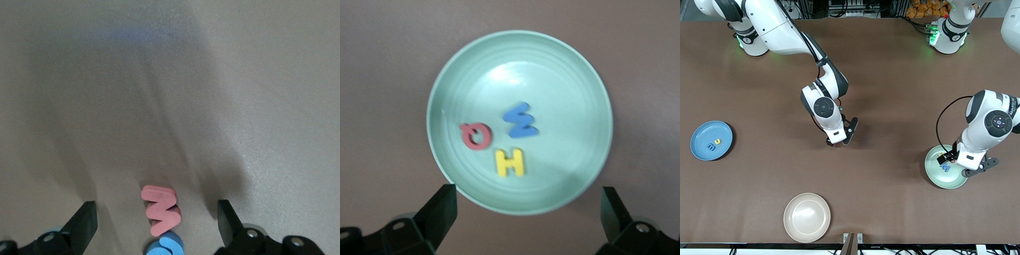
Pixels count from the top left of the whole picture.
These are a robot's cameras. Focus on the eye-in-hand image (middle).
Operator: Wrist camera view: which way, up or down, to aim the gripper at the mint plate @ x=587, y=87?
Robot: up
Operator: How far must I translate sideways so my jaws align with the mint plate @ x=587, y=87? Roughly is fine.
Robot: 6 cm to the right
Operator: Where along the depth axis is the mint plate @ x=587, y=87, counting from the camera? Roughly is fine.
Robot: 27 cm
